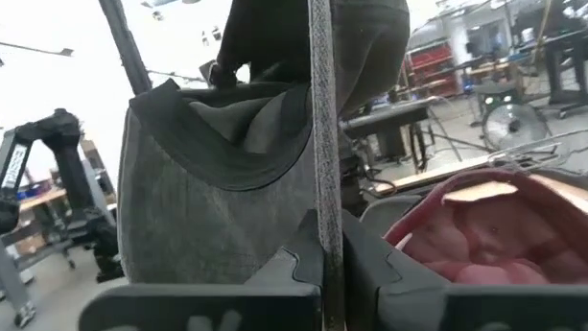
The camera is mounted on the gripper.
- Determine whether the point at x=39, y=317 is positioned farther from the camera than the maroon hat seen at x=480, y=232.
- Yes.
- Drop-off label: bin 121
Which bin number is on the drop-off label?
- The drop-off label says bin 121.
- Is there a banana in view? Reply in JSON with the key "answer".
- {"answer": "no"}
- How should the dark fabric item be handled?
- Grip it gently without snagging the cloth
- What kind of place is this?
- A robotics lab or workshop
